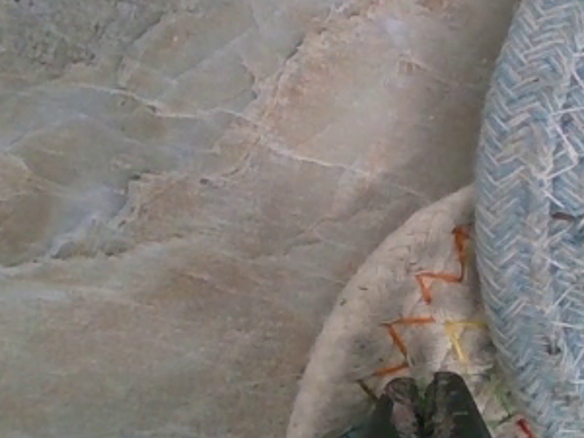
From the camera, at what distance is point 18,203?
9.0cm

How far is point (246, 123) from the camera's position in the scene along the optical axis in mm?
94

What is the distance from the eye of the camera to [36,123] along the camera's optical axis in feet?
0.291

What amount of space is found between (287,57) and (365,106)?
0.46 inches

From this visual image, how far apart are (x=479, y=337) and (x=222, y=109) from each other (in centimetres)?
4.4

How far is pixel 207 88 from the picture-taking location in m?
0.092

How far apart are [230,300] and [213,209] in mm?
12

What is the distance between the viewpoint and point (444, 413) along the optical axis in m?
0.081

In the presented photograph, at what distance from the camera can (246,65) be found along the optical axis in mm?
92

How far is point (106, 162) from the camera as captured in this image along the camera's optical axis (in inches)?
3.58

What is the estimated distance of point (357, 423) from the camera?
0.100 metres

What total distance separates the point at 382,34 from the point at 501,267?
34 mm

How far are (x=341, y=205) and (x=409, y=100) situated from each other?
0.016 m

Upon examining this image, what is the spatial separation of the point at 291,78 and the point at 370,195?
0.72 inches

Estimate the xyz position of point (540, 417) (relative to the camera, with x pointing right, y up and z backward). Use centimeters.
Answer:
(3.2, -2.6, -9.7)

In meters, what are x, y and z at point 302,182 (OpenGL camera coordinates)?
(0.002, 0.005, -0.096)

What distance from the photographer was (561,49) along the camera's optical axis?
96 millimetres

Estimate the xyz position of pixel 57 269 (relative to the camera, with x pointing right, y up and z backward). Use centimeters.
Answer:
(-2.6, -0.5, -9.2)
